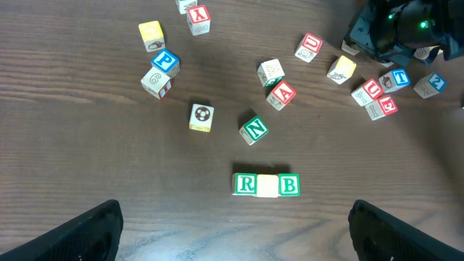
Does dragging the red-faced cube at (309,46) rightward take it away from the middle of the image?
Yes
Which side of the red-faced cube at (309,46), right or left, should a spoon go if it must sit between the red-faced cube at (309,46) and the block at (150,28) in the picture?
Left
